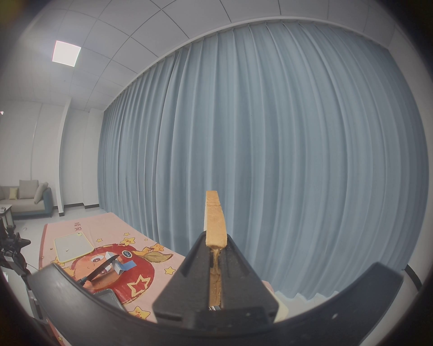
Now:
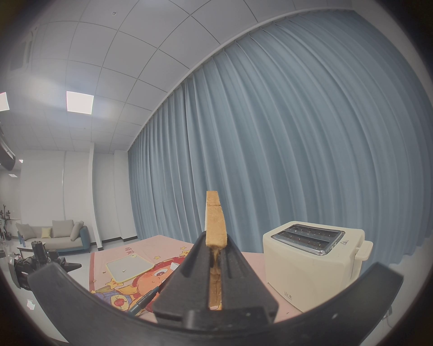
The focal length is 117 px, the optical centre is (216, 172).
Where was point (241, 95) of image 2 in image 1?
[231, 82]
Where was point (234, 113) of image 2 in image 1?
[218, 99]
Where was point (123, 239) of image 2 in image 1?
[85, 206]
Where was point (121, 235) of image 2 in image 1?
[83, 201]
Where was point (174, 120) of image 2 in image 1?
[155, 90]
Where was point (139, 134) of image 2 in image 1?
[119, 96]
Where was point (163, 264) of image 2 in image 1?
[102, 249]
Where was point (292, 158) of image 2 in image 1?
[262, 166]
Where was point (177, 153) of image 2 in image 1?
[148, 127]
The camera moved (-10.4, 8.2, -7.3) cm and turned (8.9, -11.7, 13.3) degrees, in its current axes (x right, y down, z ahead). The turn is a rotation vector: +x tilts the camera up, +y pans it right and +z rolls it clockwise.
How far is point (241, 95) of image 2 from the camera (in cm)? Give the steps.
Same point in image 1: (231, 82)
Lens distortion: too large to triangulate
Depth ≈ 102.4 cm
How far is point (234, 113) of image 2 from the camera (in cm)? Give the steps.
Same point in image 1: (218, 99)
Lens distortion: too large to triangulate
Depth ≈ 104.9 cm
